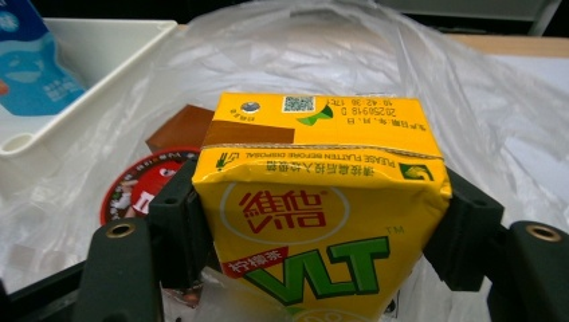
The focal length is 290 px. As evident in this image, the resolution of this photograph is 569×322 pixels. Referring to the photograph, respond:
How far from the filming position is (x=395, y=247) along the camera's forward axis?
82mm

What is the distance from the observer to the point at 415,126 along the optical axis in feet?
0.273

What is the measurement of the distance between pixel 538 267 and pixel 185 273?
75 mm

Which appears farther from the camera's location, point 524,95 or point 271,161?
point 524,95

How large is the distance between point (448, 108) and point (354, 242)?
111mm

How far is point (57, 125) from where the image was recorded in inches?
7.26

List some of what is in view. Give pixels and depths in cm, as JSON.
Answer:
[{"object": "yellow drink carton", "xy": [316, 215], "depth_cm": 7.7}]

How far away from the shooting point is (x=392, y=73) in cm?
20.5

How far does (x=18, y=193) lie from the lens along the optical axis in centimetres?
18.3

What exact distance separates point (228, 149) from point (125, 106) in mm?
160

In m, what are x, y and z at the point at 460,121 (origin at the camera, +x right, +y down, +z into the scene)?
(0.092, -0.020, 0.150)

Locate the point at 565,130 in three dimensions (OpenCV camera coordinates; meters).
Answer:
(0.139, -0.015, 0.143)

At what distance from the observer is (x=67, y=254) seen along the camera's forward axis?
149mm

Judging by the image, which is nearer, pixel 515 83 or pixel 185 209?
pixel 185 209

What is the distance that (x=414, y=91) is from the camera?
0.525 ft

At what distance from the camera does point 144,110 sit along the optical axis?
0.676 feet

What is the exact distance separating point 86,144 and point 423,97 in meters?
0.214

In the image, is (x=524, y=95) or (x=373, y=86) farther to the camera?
(x=373, y=86)
